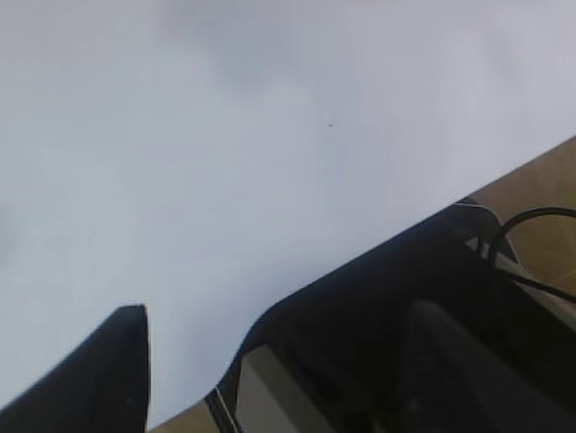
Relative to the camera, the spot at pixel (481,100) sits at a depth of 35 centimetres.
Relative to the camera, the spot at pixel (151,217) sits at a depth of 31 centimetres.
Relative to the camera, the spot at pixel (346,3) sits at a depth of 33 centimetres.
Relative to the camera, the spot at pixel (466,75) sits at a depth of 35 centimetres.
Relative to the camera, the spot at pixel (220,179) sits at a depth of 32 centimetres.
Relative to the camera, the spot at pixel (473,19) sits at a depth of 35 centimetres.
